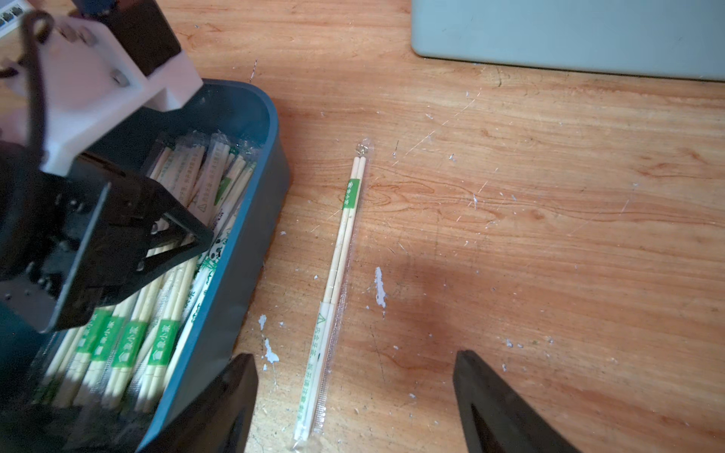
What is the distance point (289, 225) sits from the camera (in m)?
0.217

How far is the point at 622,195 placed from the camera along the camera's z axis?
199 millimetres

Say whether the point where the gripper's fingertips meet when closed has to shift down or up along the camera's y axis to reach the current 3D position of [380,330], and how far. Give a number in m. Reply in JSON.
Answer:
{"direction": "down", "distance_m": 0.021}

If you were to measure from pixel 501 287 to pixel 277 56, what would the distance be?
1.086 ft

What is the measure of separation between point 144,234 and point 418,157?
208 millimetres

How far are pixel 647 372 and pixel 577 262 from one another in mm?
68

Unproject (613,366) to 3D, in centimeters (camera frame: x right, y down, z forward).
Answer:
(16.1, 8.5, 15.8)

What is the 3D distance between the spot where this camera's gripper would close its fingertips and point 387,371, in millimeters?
87

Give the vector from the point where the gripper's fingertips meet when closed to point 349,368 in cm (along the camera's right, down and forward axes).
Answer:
(-0.5, 4.2, 7.6)

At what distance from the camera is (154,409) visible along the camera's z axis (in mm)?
172

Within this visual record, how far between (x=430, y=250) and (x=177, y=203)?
0.608 ft

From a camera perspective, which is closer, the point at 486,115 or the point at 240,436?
the point at 240,436

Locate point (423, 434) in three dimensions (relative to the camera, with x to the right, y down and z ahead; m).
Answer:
(0.042, 0.122, 0.155)

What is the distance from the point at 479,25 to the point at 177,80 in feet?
0.809

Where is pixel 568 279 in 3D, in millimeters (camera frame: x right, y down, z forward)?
(151, 38, 179)

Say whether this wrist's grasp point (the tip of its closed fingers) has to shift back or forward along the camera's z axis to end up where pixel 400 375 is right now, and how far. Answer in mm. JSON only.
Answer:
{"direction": "forward", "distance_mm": 72}

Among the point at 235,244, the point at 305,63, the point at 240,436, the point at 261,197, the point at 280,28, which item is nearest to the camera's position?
the point at 240,436

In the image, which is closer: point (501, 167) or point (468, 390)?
point (468, 390)

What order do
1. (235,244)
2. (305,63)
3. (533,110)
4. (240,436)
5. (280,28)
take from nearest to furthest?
(240,436), (235,244), (533,110), (305,63), (280,28)

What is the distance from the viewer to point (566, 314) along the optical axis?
0.171 m

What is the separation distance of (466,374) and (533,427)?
2.8 cm

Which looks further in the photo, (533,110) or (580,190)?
(533,110)

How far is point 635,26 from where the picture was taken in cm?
20.0

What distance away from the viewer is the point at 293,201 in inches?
8.90

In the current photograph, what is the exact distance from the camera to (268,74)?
297 millimetres

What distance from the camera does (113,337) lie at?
0.608ft

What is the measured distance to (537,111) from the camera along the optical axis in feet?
0.779
